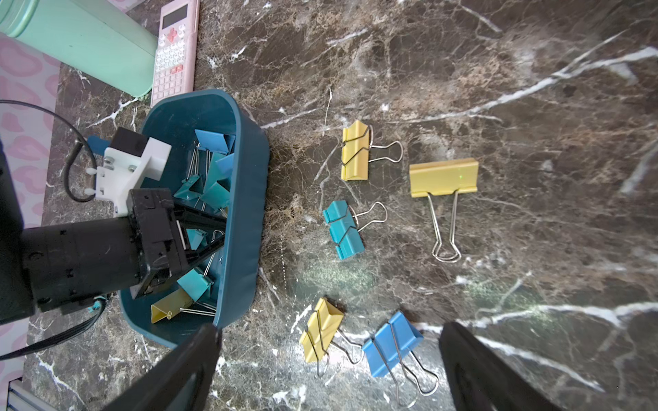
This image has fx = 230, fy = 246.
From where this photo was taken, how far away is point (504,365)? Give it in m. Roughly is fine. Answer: roughly 0.07 m
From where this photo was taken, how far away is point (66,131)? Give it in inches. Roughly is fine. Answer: roughly 20 in
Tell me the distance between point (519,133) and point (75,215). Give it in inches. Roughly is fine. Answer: roughly 28 in
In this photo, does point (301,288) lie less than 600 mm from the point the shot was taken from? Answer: yes
